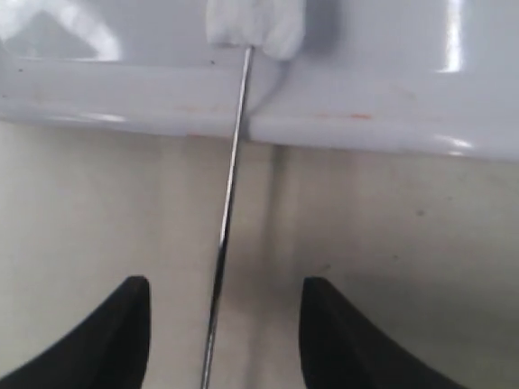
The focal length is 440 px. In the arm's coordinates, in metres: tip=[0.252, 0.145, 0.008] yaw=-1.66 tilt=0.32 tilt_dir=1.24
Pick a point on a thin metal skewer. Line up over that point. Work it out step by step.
Thin metal skewer: at (221, 259)
Spot straight below the gripper: (252, 266)
Error right in the image ≈ -0.011 m
Error up in the image ≈ 0.000 m
Image right, in the arm's axes = (cos(yaw), sin(yaw)) = (cos(-1.66), sin(-1.66)) = (-0.089, -0.996)
Image up, in the arm's axes = (-sin(yaw), cos(yaw)) = (0.996, -0.089)
Move = error right * image right + error up * image up = -0.011 * (-0.089, -0.996) + 0.000 * (0.996, -0.089) = (0.001, 0.011) m
Target = tip + move = (0.252, 0.145) + (0.001, 0.011) = (0.253, 0.156) m
Length of the move = sqrt(0.001^2 + 0.011^2) = 0.011 m
Lined up already (within 0.02 m)? 0.011 < 0.02, so yes
